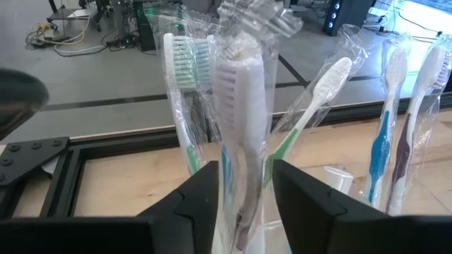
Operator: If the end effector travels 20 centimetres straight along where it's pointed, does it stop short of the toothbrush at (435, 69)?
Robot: no
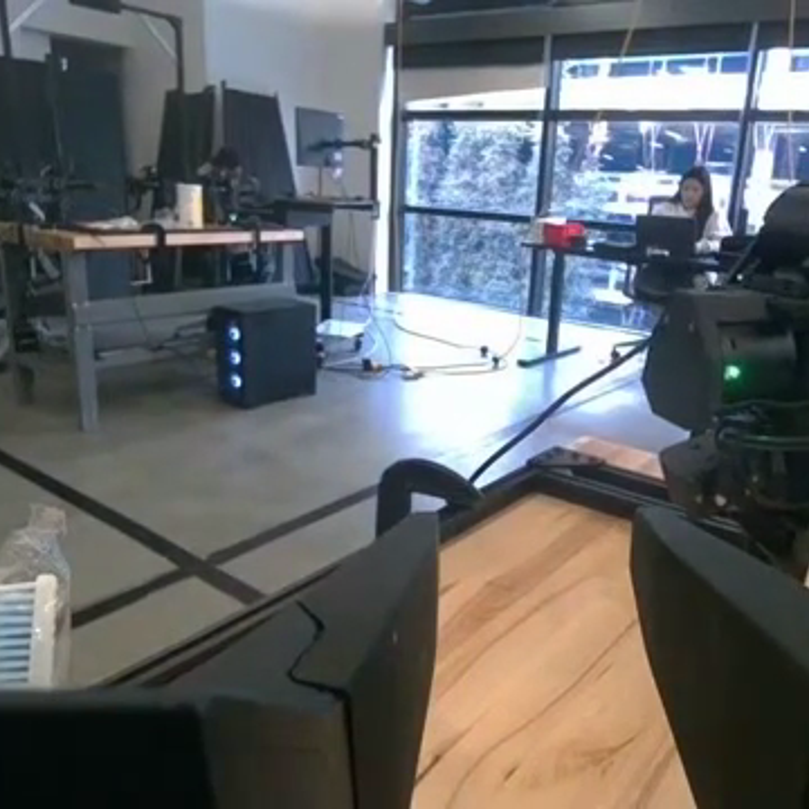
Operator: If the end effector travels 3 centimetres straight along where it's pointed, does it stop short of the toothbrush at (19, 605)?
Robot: yes
